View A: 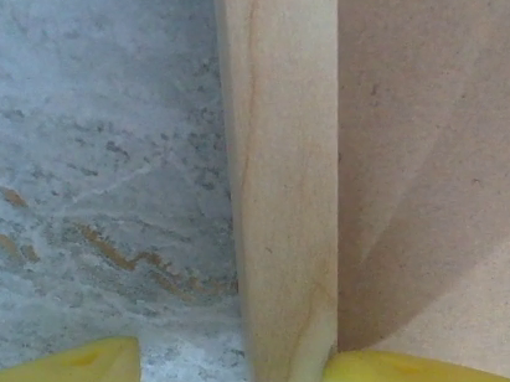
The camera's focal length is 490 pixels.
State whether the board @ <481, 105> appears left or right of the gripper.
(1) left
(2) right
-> (2)
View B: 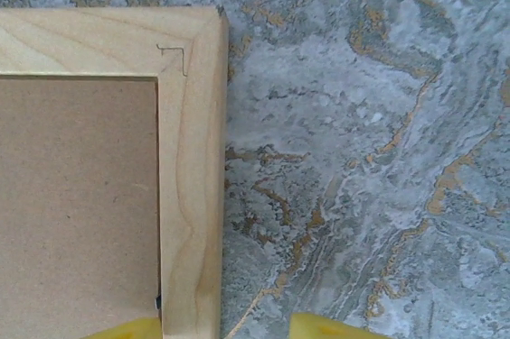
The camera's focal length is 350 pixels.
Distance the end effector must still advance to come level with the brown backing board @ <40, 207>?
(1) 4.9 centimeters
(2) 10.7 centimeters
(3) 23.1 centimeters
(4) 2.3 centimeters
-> (4)
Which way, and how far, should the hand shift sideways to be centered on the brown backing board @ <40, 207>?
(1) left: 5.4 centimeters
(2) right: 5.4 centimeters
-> (1)
